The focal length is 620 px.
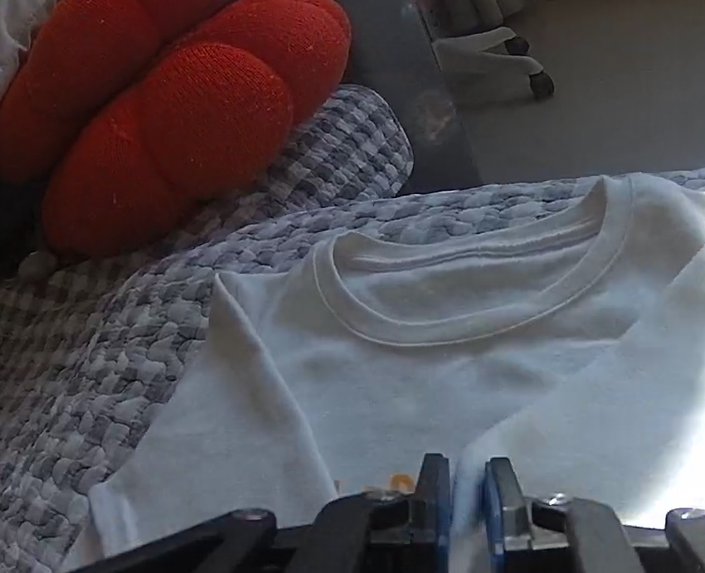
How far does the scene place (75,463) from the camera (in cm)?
32.2

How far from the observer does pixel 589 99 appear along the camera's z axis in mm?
1244

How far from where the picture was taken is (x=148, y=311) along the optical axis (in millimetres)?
400

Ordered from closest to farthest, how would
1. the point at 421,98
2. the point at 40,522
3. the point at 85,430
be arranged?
the point at 40,522 < the point at 85,430 < the point at 421,98

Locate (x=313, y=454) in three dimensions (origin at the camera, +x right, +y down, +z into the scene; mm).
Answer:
(-16, 64, 231)

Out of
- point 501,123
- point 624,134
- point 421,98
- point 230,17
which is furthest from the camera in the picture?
point 501,123

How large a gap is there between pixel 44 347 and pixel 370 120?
403 millimetres

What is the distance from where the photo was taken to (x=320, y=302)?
11.88 inches

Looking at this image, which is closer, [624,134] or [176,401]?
[176,401]

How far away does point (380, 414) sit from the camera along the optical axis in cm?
23.6

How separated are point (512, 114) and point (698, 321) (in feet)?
4.025

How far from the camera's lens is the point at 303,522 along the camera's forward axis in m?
0.208

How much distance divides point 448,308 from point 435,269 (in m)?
0.025

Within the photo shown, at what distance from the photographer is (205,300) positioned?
0.380m

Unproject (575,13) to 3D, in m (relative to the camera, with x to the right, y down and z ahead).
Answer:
(0.655, -0.858, 1.690)

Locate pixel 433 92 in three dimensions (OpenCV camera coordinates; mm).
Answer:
(105, -268, 819)

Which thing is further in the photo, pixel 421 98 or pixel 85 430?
pixel 421 98

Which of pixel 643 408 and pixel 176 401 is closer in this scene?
pixel 643 408

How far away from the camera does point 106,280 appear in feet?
1.711

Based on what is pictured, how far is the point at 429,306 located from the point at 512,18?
1.868m

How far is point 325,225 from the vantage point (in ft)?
1.299

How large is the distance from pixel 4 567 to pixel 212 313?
0.627 ft

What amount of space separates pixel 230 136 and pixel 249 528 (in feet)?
1.389
